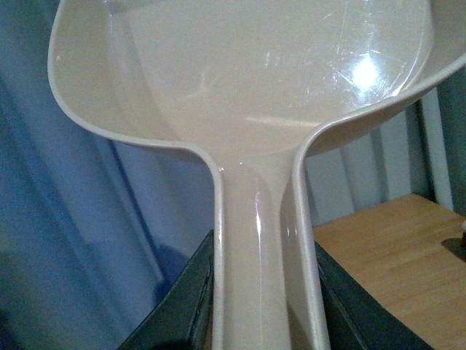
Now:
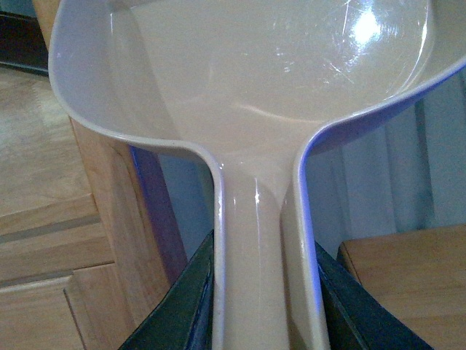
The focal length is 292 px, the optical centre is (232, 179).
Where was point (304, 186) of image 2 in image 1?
moved
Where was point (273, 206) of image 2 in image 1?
moved
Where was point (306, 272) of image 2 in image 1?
on the gripper
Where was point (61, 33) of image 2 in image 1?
moved
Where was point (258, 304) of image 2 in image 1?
moved
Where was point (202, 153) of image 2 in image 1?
moved
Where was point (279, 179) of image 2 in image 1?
moved
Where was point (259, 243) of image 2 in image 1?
moved
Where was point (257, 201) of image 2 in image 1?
moved
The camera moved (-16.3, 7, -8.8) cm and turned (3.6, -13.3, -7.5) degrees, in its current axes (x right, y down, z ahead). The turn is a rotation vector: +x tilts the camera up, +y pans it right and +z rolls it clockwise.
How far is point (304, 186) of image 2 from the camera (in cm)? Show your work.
Match in image 1: it moved, so can't triangulate
Depth by eye ~ 8.3 cm
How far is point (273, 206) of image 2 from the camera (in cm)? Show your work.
Match in image 1: it moved, so can't triangulate
Depth by eye ~ 9.4 cm
